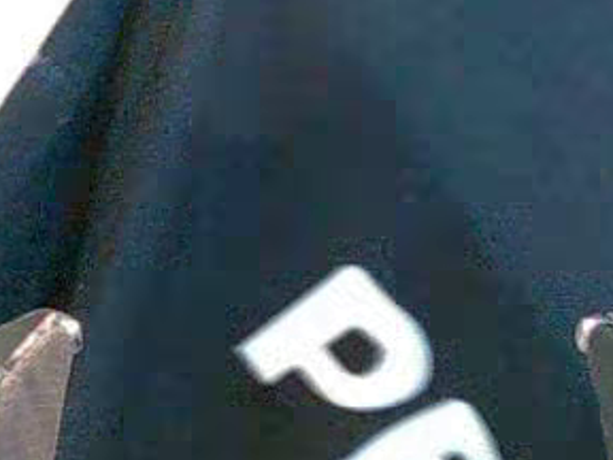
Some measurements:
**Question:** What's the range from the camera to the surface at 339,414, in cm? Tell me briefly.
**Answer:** I'd estimate 22.0cm.

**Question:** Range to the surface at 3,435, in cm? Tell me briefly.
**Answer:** Depth: 8.3cm.

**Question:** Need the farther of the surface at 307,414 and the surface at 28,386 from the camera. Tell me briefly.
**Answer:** The surface at 307,414 is farther.

